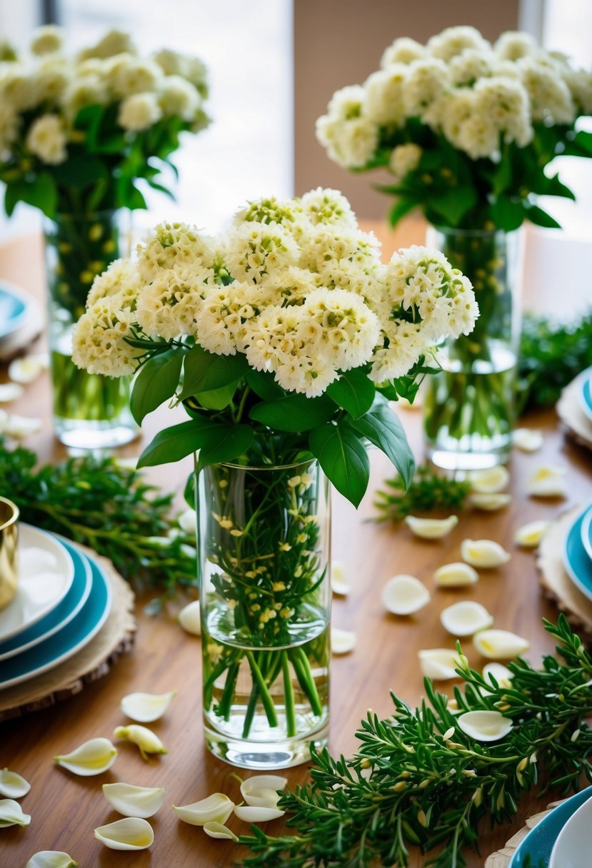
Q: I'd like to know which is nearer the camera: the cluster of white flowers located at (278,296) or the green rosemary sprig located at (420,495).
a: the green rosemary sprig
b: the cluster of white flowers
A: b
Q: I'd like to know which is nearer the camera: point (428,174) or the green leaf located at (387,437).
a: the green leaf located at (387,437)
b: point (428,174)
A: a
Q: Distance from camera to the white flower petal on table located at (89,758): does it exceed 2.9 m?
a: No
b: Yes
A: a
